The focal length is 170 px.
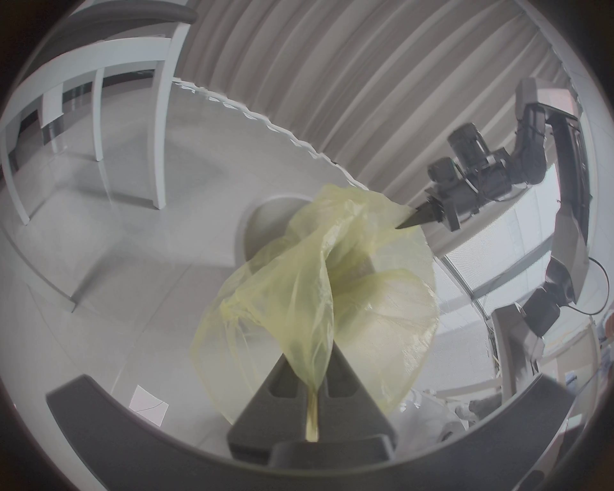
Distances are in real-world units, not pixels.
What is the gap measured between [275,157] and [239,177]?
1.116 ft

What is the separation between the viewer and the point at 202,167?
513 millimetres

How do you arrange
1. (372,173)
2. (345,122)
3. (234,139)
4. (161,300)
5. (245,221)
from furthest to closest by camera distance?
(372,173) → (345,122) → (234,139) → (161,300) → (245,221)

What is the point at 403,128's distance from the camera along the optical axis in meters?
0.889

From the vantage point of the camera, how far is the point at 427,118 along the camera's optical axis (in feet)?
2.620

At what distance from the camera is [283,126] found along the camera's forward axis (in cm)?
111.2

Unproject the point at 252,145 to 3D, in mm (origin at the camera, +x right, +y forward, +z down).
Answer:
(-290, 779, -533)

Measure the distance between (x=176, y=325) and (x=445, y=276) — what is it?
2308 millimetres

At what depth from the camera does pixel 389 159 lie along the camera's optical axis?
1.093m

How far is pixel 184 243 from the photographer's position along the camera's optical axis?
0.353 metres

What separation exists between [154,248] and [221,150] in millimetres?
535

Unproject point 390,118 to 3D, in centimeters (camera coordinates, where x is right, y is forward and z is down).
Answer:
(58.6, 90.5, -89.4)

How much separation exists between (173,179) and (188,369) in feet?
1.728

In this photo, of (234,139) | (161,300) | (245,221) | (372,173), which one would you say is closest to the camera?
(245,221)

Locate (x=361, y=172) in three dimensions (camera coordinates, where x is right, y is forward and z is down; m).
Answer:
(0.428, 1.188, -0.569)

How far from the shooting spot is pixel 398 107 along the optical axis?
837 millimetres

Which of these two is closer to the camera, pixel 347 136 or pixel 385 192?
pixel 347 136

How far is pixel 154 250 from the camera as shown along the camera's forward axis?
0.300 metres

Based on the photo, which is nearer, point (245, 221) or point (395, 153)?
point (245, 221)

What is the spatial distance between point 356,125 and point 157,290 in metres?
1.361

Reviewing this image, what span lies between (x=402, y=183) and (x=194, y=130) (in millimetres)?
1408

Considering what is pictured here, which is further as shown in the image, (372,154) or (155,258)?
(372,154)

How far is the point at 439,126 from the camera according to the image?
30.56 inches
